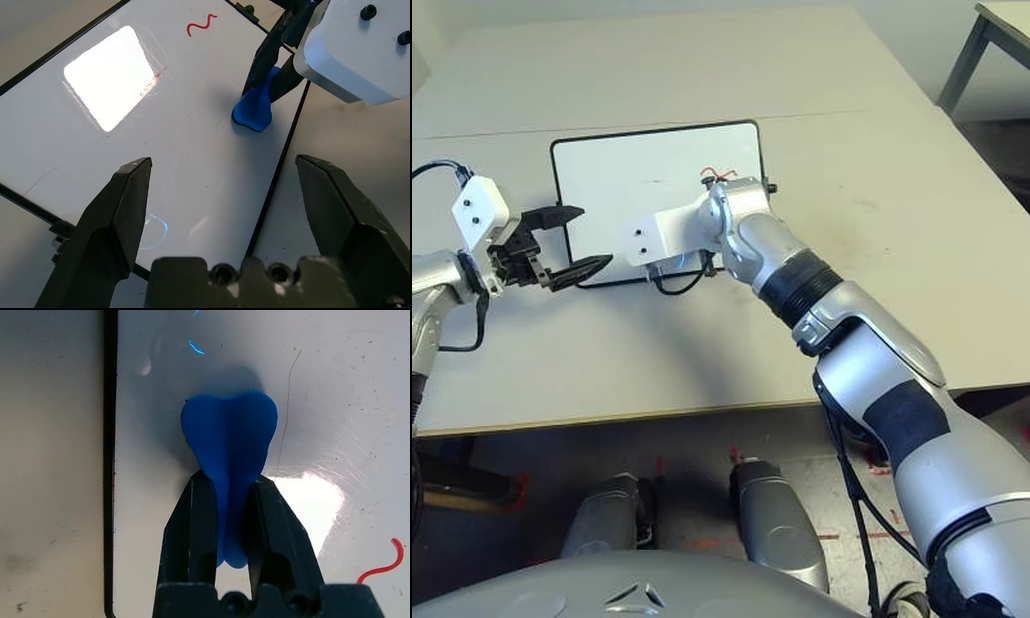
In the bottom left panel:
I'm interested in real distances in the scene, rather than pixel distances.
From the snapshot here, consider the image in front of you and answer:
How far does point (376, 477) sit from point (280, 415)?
0.057 metres

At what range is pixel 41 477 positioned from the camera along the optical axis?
0.388ft

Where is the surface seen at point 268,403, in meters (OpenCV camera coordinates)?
(0.022, -0.021, 0.099)

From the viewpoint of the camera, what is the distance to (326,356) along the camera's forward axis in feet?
0.375

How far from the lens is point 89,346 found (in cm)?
11.1

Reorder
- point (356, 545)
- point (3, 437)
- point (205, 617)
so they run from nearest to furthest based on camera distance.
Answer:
1. point (205, 617)
2. point (3, 437)
3. point (356, 545)

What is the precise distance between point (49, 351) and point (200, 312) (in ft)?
0.191

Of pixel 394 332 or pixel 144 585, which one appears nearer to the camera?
pixel 394 332

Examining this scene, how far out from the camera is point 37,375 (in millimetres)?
103

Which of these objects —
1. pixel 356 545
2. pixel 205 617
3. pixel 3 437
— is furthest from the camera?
pixel 356 545

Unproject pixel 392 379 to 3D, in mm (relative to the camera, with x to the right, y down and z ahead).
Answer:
(79, -35, 117)

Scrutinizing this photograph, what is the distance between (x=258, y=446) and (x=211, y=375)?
0.037 meters

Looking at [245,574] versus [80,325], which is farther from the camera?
[245,574]

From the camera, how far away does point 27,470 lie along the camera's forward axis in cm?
11.4

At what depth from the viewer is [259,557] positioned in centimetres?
8.8

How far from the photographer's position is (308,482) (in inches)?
5.36

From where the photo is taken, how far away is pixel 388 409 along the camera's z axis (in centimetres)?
12.2

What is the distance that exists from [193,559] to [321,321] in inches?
3.94

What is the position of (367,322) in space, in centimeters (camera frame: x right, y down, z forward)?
(6.3, -5.5, 10.9)

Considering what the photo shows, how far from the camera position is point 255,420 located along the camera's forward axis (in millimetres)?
101
